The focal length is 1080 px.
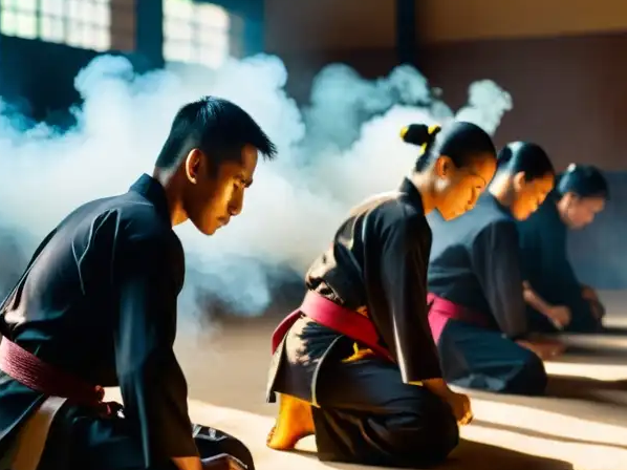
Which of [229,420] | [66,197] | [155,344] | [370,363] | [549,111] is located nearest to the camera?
[155,344]

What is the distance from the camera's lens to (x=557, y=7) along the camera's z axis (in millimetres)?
9143

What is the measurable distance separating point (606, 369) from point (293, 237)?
135 inches

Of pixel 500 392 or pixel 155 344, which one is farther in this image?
pixel 500 392

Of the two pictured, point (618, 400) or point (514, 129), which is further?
point (514, 129)

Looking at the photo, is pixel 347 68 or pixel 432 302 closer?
pixel 432 302

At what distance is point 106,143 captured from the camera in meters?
6.76

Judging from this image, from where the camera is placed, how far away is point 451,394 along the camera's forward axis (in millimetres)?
3073

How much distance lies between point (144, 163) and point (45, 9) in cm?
201

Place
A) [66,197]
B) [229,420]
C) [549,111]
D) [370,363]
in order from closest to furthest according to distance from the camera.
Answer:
[370,363] < [229,420] < [66,197] < [549,111]

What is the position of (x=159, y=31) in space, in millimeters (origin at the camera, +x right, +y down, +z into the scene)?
(-1269, -1677, 9052)

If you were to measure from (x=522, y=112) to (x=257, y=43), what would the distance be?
8.67 ft

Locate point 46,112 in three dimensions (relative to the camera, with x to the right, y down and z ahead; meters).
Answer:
(-1.94, -0.89, 7.97)

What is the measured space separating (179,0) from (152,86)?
3.78 feet

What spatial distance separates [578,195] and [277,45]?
17.0ft

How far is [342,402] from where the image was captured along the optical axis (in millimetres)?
3077

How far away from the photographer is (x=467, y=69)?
9510 mm

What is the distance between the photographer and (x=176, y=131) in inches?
91.0

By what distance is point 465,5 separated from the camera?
9.52 metres

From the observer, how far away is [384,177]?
330 inches

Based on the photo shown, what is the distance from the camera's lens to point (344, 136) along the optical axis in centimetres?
967

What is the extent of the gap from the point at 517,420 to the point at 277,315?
10.4 feet

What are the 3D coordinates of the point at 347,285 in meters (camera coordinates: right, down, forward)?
(0.10, 0.15, 3.12)
